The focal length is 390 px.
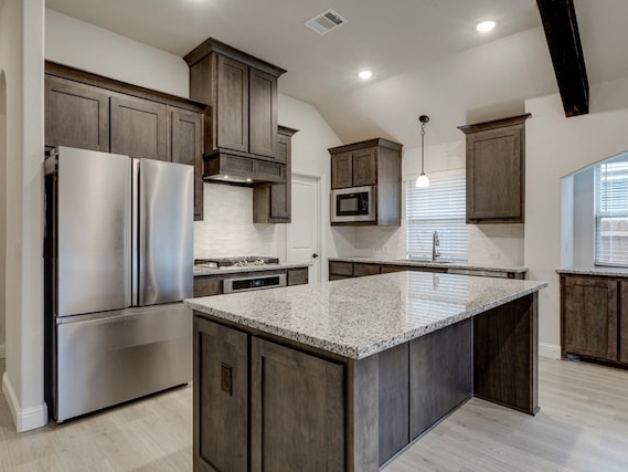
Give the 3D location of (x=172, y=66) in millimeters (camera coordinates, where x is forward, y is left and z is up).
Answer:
(3950, 1454, 1737)

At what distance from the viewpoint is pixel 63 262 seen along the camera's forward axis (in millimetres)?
2449

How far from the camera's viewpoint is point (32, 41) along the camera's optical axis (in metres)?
2.47

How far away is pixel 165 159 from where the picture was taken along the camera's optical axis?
138 inches

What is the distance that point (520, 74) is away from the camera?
3.92 meters

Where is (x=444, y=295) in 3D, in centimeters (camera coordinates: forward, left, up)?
(204, -68, -31)

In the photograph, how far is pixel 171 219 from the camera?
2.96 meters

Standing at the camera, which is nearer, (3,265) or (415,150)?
(3,265)

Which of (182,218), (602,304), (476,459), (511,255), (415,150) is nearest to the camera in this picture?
(476,459)

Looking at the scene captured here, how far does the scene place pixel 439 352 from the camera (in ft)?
8.27

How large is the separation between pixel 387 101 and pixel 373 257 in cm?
226

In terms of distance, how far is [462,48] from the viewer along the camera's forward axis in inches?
153

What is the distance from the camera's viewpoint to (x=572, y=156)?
3.84 m

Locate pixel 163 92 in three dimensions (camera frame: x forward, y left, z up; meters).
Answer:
(3.69, 1.44, 1.38)

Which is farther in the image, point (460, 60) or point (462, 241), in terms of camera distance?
point (462, 241)

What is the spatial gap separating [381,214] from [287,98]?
200 centimetres

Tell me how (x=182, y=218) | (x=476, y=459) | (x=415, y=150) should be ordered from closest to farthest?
(x=476, y=459), (x=182, y=218), (x=415, y=150)

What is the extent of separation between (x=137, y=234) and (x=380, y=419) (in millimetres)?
2033

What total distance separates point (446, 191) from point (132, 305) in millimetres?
4025

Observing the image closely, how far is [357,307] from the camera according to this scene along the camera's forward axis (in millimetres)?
1737

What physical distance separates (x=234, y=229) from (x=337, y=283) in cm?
227

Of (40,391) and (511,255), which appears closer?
(40,391)

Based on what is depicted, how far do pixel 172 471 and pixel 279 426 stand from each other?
0.99 meters
